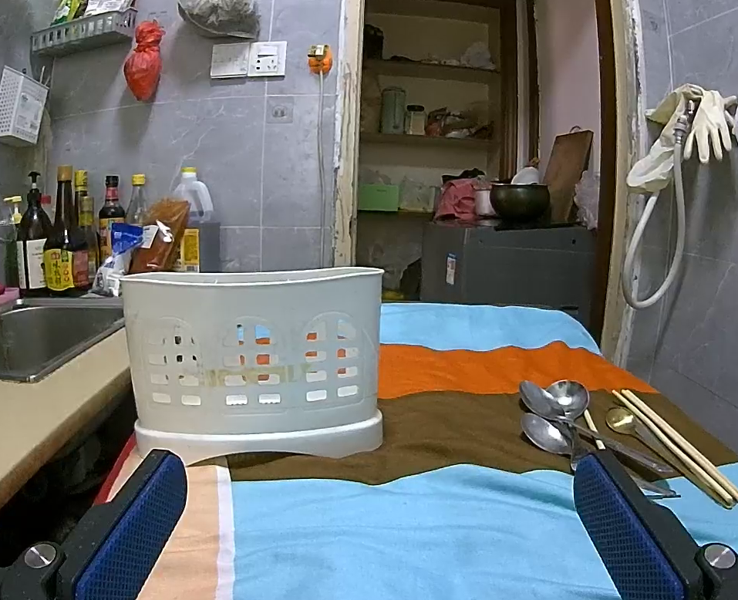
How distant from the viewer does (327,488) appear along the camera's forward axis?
27.8cm

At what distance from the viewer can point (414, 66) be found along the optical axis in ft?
7.215

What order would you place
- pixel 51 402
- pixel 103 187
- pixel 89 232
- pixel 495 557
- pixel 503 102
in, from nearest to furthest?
pixel 495 557 < pixel 51 402 < pixel 89 232 < pixel 103 187 < pixel 503 102

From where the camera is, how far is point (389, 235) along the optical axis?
2336 mm

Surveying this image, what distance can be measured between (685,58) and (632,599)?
1.315 meters

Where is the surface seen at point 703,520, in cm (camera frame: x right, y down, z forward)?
(21.5, 13.9, 22.3)

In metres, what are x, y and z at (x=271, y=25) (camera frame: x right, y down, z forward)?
(-0.225, -0.633, 0.941)

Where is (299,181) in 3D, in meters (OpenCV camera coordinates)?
(-0.154, -0.263, 1.022)

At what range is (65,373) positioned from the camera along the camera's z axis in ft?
1.437

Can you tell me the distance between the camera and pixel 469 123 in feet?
7.524

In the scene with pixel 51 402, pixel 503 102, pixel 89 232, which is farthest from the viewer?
pixel 503 102

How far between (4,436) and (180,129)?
0.858 metres

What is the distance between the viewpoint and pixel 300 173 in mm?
1019

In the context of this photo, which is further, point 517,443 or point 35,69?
point 35,69

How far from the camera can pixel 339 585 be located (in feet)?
0.614

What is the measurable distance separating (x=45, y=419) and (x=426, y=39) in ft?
8.088

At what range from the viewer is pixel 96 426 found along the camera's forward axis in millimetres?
393

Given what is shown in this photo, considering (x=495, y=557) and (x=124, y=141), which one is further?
(x=124, y=141)

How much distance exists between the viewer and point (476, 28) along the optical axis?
7.249ft

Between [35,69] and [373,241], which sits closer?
[35,69]

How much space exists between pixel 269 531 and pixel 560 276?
143.6cm

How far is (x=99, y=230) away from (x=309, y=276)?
81.2 centimetres

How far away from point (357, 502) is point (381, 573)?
0.226ft
